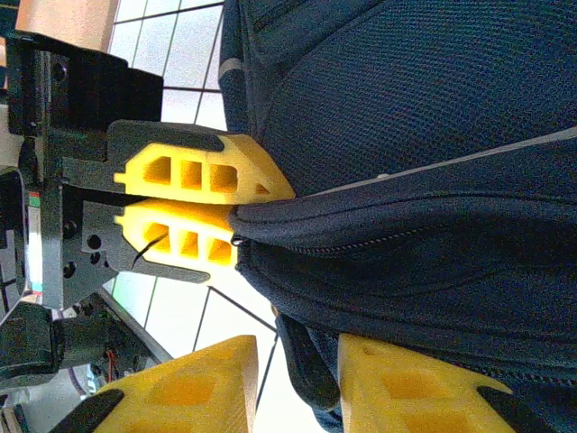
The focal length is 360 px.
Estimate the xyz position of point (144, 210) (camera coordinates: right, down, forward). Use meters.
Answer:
(-0.054, -0.004, 0.134)

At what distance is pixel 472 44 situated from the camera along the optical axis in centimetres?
14.1

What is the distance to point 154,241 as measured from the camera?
0.140m

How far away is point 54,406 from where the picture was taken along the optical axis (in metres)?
0.601

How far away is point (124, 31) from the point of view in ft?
1.844

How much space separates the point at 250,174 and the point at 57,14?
68.6 centimetres

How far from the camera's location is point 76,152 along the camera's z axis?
4.99 inches

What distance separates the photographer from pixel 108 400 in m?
0.061

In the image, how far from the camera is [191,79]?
1.403ft

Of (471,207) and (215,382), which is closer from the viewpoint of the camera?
(215,382)

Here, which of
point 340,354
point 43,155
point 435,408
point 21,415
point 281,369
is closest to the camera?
point 435,408

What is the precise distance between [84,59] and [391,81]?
0.128 metres

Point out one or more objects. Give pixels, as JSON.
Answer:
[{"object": "dark strap", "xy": [308, 361]}]

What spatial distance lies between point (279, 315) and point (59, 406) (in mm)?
671

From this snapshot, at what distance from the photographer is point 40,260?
0.469ft

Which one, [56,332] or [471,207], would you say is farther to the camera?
[56,332]

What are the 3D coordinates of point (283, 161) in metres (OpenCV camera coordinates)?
(-0.002, -0.027, 0.163)

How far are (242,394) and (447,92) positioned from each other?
0.134 metres
